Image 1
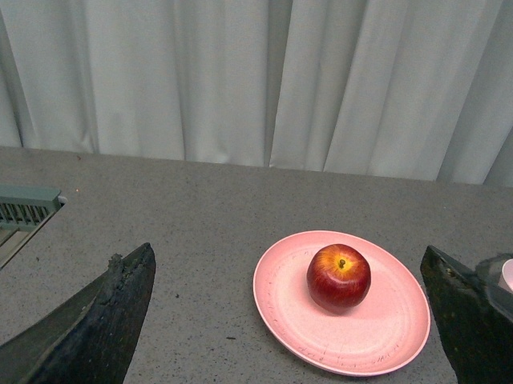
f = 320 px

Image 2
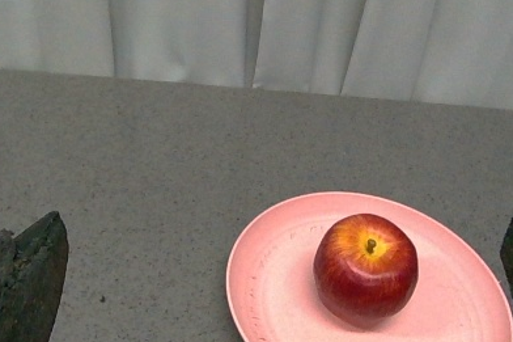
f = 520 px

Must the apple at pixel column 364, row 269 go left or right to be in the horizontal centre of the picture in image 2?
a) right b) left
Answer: b)
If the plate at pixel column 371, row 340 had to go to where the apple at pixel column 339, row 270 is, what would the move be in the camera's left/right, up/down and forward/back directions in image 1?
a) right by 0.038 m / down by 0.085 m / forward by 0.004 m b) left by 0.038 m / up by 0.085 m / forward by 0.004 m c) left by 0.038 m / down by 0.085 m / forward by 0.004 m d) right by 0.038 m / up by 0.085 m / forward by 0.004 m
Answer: b)
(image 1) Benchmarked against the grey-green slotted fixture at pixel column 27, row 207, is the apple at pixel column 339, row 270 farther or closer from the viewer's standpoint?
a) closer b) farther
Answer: a)
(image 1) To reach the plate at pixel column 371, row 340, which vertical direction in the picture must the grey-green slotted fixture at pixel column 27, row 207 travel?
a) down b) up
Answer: a)
